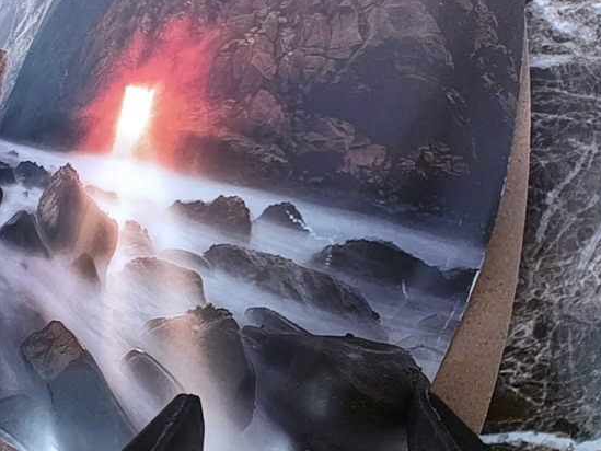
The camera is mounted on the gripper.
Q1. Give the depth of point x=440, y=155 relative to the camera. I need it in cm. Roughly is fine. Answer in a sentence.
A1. The estimated depth of point x=440, y=155 from the camera is 10 cm.

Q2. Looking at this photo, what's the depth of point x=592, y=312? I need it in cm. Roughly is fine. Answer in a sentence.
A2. Point x=592, y=312 appears at a camera distance of 8 cm.

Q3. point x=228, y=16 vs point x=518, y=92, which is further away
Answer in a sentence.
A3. When point x=228, y=16 and point x=518, y=92 are compared by camera distance, the farther is point x=228, y=16.

